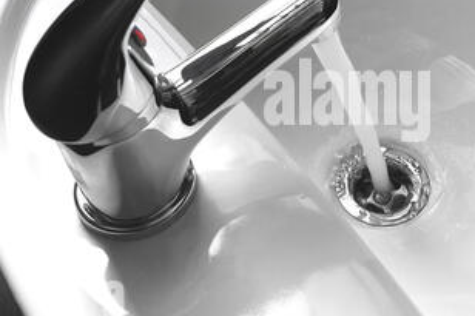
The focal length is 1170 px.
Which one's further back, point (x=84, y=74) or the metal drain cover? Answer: metal drain cover
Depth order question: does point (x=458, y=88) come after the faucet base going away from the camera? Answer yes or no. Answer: yes
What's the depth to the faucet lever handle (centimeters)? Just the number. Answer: 46.5
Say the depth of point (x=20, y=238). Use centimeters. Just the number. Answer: 52.6
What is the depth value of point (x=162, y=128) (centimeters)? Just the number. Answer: 51.2
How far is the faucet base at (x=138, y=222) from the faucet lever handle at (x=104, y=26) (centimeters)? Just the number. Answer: 11.5
